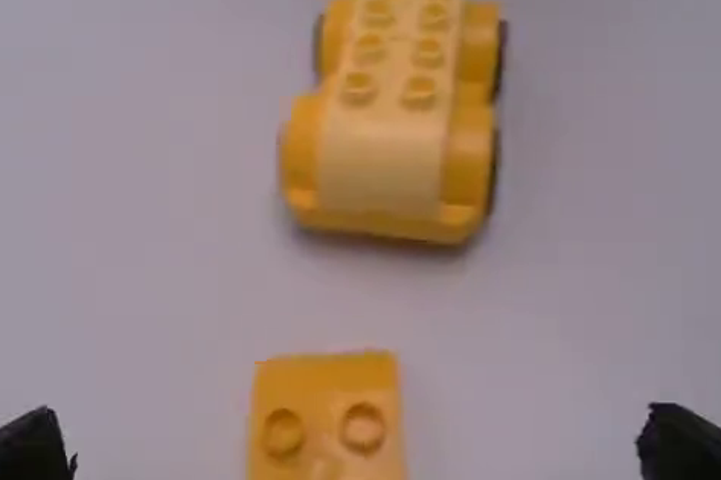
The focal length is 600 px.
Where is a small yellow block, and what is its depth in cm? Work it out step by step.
Pixel: (326, 470)
Opposite edges: (246, 467), (406, 467)
Apparent span = 406 - 246 = 160 px
Real span ≈ 3.2 cm
Depth = focal length × real span / apparent span = 600 × 3.2 / 160 = 12.0 cm
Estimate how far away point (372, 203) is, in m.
0.153
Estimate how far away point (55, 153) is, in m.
0.202
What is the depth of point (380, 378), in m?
0.130
